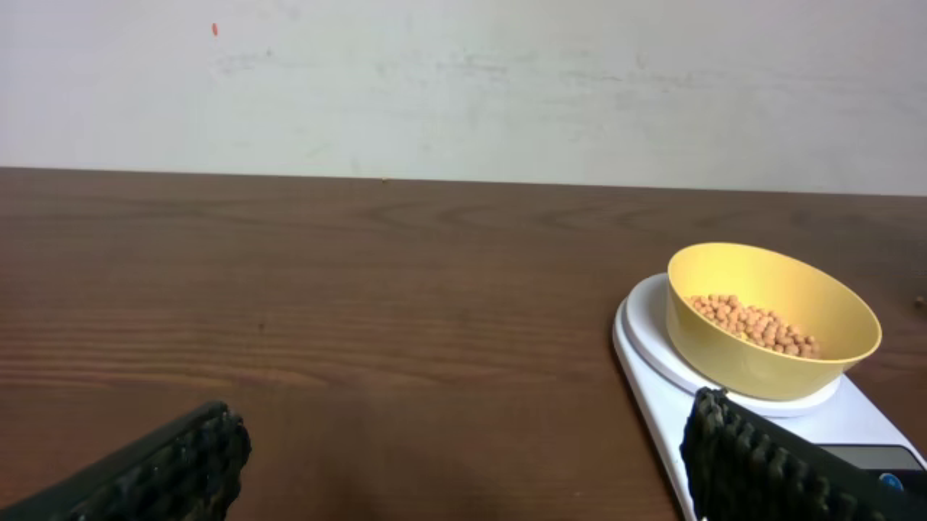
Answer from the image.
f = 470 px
[request] whats the distance to the scale located at (x=835, y=418) from the gripper fingers
No need to be exact.
[reply] 31 centimetres
[request] How far must I translate sideways so my jaws align with the bowl located at (x=774, y=282)? No need to be exact.
[reply] Right: 22 centimetres
[request] Project the fingertip-to-bowl located at (x=774, y=282) vector onto the approach axis: how long is it? No need to be exact.
[reply] 22 centimetres
